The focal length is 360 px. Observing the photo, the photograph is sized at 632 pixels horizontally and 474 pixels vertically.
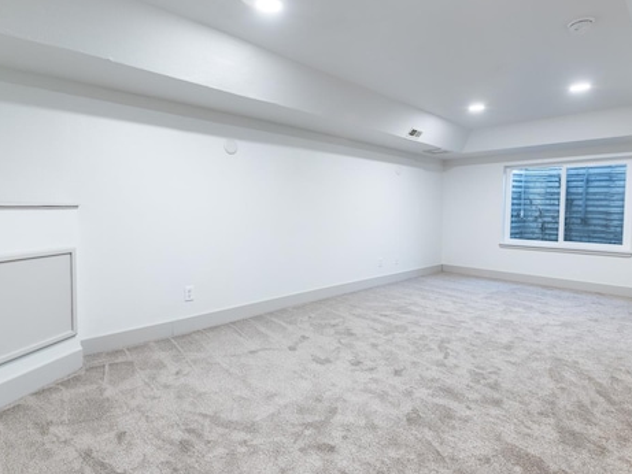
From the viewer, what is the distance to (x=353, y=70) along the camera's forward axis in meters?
3.50

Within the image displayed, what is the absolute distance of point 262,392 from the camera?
2.35 m

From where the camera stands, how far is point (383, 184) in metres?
5.63

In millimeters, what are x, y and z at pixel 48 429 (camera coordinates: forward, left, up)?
(1954, 1418, -1020)

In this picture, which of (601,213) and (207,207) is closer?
(207,207)

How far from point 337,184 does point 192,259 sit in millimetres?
2246

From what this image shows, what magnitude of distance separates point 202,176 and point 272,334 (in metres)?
1.68

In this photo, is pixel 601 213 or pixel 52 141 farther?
pixel 601 213

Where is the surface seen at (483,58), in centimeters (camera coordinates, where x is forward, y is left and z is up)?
(313, -148, 158)

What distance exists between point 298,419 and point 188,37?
2.71m

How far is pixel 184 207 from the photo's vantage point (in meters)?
3.42

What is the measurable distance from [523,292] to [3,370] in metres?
5.70

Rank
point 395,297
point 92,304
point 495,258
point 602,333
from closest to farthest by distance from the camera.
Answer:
point 92,304 → point 602,333 → point 395,297 → point 495,258

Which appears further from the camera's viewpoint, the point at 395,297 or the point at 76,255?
the point at 395,297

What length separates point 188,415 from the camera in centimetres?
209

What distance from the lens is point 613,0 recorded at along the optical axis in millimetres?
2209

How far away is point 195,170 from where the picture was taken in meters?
3.48

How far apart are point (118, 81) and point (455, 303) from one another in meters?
4.28

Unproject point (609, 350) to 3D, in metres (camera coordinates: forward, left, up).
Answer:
(3.05, -2.51, -0.97)

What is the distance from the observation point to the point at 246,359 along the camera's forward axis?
2858 mm

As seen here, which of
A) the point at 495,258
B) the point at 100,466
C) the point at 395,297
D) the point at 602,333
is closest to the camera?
the point at 100,466

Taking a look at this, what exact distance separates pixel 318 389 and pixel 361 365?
0.50m

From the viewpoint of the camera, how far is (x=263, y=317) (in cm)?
398
